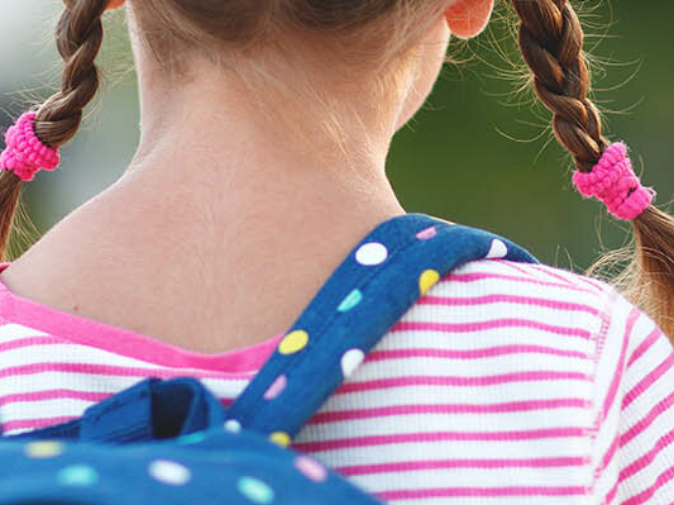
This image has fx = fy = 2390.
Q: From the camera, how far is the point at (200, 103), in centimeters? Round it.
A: About 69 centimeters
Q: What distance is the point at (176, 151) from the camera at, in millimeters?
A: About 682 millimeters
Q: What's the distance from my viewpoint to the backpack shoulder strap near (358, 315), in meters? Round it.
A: About 0.63 meters
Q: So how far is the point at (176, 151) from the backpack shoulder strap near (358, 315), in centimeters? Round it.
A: About 9 centimeters
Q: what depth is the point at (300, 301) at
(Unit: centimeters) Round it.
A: About 65 centimeters
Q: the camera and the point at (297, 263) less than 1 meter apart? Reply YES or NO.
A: YES
